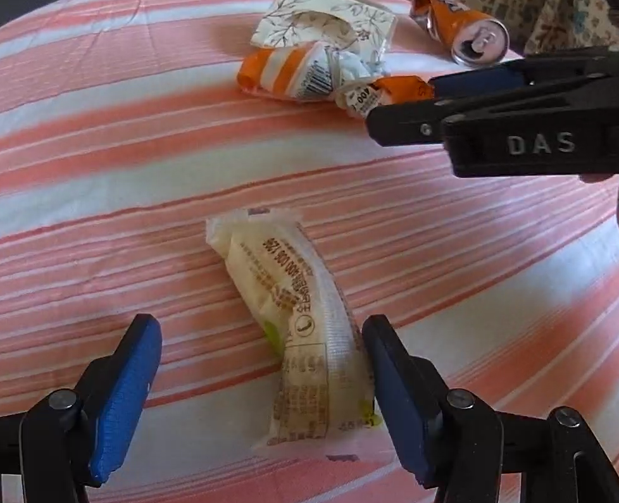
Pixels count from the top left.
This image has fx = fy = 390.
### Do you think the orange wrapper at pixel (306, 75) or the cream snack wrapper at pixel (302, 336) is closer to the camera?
the cream snack wrapper

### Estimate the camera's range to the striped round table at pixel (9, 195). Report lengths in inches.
around 5.8 inches

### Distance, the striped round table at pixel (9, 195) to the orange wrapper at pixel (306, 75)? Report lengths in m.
around 0.168 meters

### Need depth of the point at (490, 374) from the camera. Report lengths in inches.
around 5.7 inches

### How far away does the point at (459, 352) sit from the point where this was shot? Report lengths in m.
around 0.146 meters

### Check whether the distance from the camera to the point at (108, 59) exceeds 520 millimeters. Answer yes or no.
no

